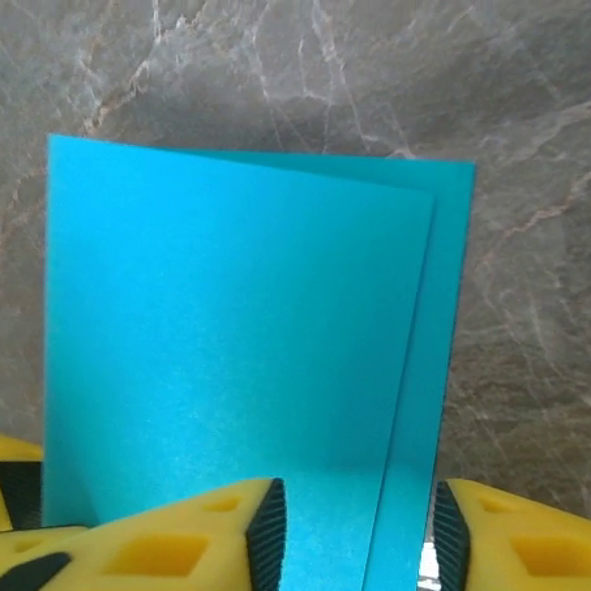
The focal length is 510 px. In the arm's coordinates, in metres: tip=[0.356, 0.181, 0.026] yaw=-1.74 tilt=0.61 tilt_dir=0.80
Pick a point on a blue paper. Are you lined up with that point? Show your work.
Blue paper: at (230, 300)
Spot straight below the gripper: (373, 489)
Offset right in the image ≈ -0.028 m
Offset up in the image ≈ 0.036 m
Image right, in the arm's axes = (cos(yaw), sin(yaw)) = (cos(-1.74), sin(-1.74)) = (-0.168, -0.986)
Image up, in the arm's axes = (-sin(yaw), cos(yaw)) = (0.986, -0.168)
Move = offset right × image right + offset up × image up = -0.028 × (-0.168, -0.986) + 0.036 × (0.986, -0.168) = (0.040, 0.022) m
Target = tip + move = (0.356, 0.181) + (0.040, 0.022) = (0.396, 0.203) m
Length of the move = √(0.040² + 0.022²) = 0.046 m
Lined up (within 0.02 m)? 0.046 ≥ 0.02, so no
